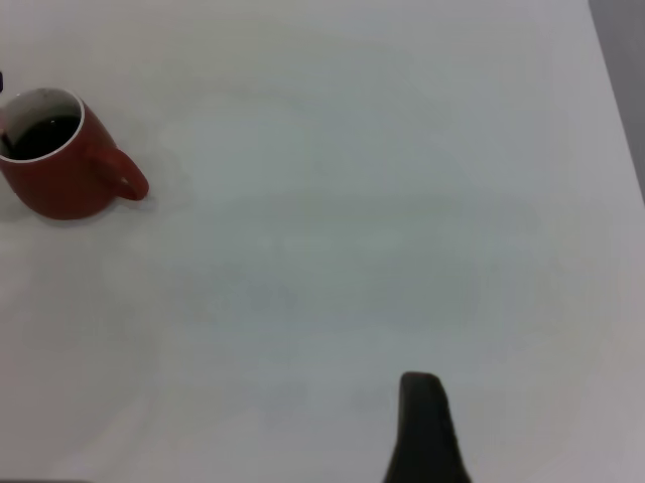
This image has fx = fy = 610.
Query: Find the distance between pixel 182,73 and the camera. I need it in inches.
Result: About 25.7 in.
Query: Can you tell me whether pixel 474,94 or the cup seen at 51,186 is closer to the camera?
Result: The cup seen at 51,186.
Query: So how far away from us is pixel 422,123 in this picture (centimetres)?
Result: About 61.5 cm.
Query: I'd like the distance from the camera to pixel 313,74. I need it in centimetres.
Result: About 65.0 cm.
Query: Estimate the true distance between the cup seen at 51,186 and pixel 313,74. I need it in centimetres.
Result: About 28.7 cm.
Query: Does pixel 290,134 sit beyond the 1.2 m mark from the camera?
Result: No.
